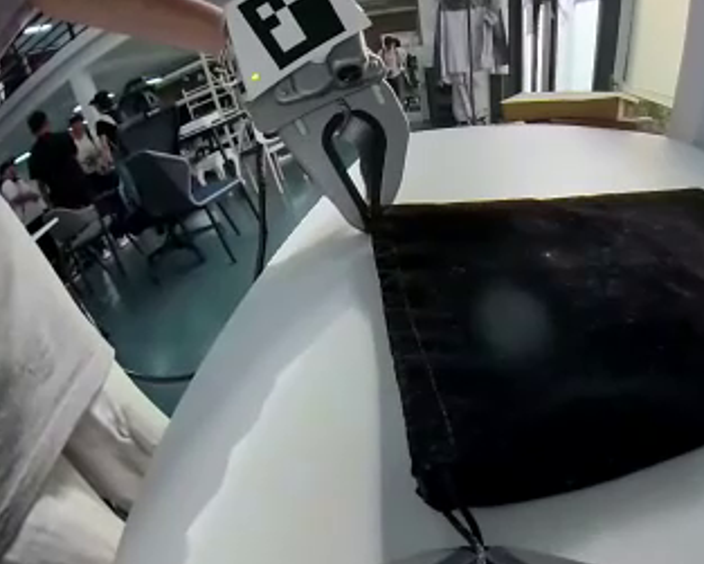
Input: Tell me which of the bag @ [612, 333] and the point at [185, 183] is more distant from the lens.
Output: The point at [185, 183]
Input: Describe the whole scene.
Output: A black fabric bag with a drawstring lies flat on a white table, and a grey gripper with a black-and-white marker on it is at one corner. Someone in light-coloured clothing is beside the table. Behind it is a large indoor room with chairs, a greenish floor, a group of people and some clothes hanging up.
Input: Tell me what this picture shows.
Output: A gripper with a black-and-white marker is at the corner of a black fabric bag lying on a white table, with people and chairs in the background.
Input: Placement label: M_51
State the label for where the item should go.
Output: M_51
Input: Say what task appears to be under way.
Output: A gripper seems to be handling a black drawstring bag on a white table.
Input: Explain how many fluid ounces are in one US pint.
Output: One US pint contains 16 US fluid ounces.
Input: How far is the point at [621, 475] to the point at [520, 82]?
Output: 343.4 cm
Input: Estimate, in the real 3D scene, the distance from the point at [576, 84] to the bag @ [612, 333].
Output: 220.8 cm
